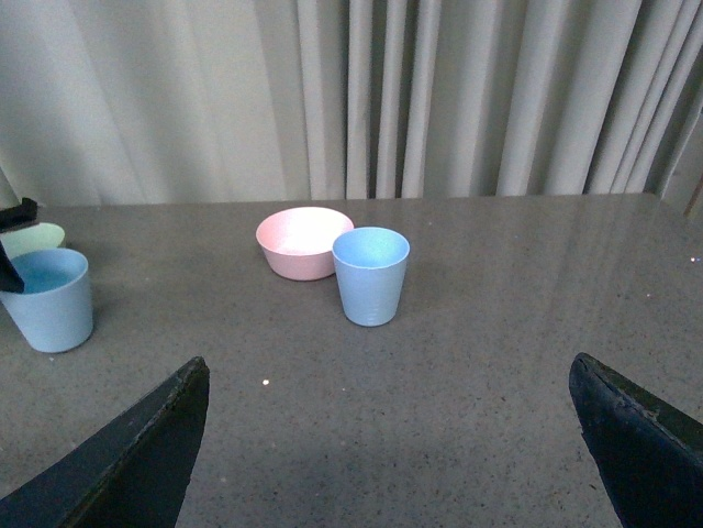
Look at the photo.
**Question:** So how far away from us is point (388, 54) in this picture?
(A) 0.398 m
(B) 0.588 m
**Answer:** (B) 0.588 m

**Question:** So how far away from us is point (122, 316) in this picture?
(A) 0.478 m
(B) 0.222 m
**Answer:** (A) 0.478 m

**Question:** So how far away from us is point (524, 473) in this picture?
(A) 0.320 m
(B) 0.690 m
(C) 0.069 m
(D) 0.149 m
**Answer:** (A) 0.320 m

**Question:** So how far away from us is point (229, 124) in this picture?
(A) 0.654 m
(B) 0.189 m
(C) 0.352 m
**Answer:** (A) 0.654 m

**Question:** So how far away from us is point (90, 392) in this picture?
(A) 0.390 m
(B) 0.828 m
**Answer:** (A) 0.390 m

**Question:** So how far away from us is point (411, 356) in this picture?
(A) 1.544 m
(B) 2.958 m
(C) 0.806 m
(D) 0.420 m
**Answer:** (D) 0.420 m

